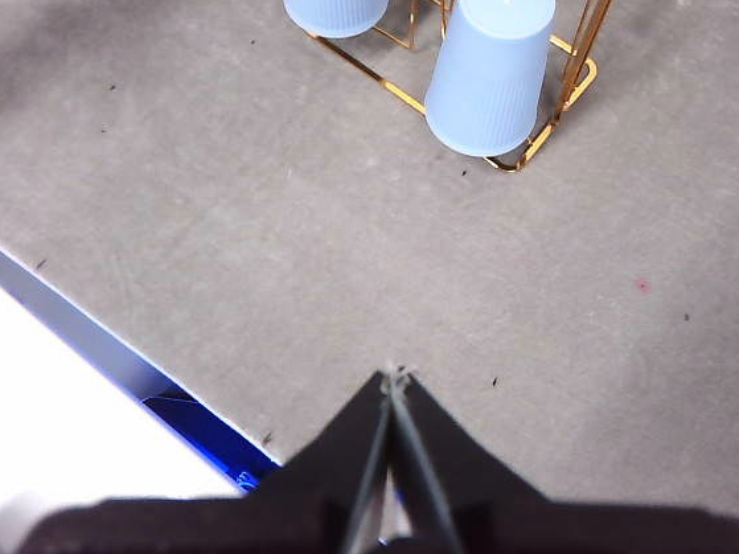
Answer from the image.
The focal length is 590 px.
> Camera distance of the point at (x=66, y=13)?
0.529 m
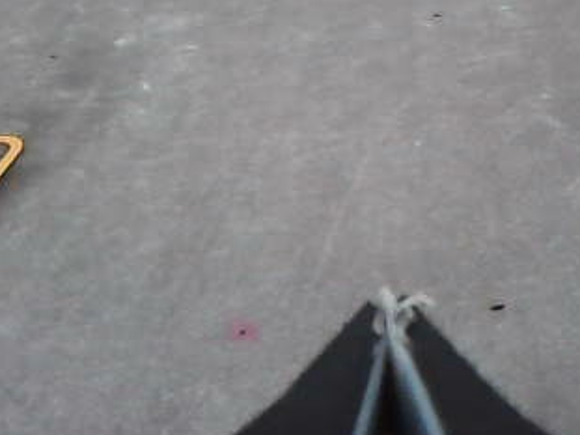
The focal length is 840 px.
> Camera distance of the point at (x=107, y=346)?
0.306 m
